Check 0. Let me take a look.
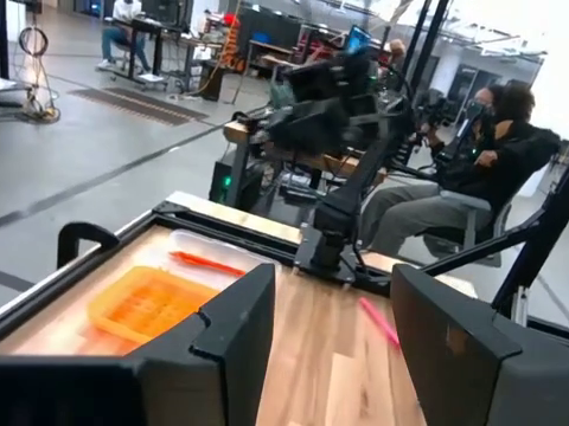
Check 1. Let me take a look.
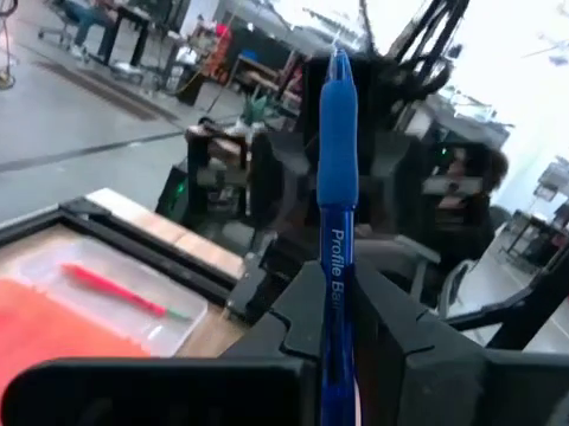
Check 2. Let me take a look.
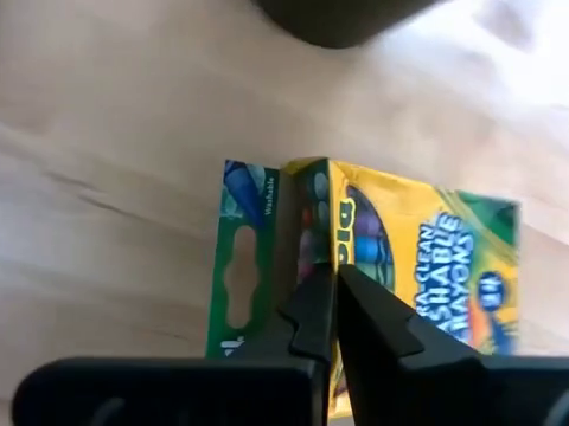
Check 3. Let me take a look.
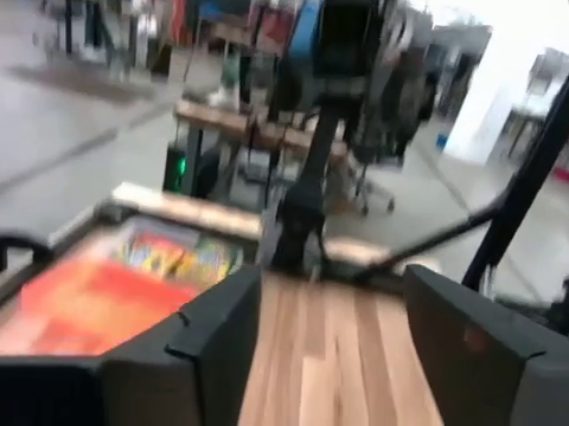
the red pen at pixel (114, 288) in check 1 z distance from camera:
2 feet
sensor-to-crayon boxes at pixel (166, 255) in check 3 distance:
2 feet
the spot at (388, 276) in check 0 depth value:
3 feet
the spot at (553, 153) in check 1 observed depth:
15 feet
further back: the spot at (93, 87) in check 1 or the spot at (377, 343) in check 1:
the spot at (93, 87) in check 1
